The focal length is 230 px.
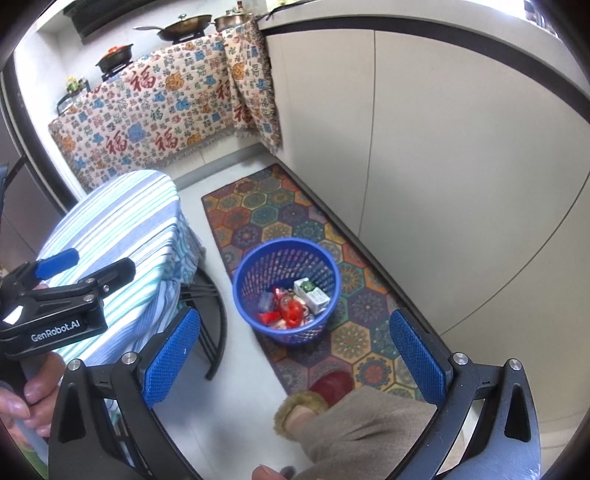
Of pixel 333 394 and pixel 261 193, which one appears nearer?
pixel 333 394

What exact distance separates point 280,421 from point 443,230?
58.6 cm

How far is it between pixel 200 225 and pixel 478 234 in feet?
3.47

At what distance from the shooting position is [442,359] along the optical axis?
0.200 feet

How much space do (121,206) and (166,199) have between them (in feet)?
0.54

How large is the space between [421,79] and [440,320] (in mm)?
566

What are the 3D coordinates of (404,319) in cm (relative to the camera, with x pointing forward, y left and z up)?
(9.1, -5.1, -3.4)

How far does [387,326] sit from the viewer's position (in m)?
0.65

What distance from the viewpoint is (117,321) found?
261 mm

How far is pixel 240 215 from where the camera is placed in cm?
103.1

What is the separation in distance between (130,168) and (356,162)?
3.603ft

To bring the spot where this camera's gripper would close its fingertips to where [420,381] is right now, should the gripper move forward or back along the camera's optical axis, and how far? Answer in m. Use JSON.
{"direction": "back", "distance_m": 0.061}

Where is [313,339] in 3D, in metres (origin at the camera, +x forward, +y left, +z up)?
(0.659, -0.064, -0.295)

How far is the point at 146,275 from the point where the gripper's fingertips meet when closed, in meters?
0.30

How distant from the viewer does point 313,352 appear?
2.091 feet

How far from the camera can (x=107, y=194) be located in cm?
51.3

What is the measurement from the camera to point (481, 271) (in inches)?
12.72

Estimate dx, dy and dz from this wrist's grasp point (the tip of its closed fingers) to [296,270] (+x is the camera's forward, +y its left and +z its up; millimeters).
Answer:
(557, -10, -44)

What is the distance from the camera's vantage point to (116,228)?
399 millimetres

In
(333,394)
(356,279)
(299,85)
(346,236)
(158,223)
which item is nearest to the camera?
(158,223)

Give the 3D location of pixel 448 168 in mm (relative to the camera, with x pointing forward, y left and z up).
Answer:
(312, -272, 131)

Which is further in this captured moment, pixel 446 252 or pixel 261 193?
pixel 261 193

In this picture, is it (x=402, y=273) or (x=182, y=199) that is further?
(x=182, y=199)

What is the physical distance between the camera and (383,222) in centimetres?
57.7

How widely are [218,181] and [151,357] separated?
1.29m

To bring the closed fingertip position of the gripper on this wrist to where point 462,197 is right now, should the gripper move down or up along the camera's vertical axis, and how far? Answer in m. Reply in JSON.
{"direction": "up", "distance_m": 0.118}

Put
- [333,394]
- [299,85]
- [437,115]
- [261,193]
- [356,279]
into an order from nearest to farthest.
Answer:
[437,115]
[333,394]
[299,85]
[356,279]
[261,193]
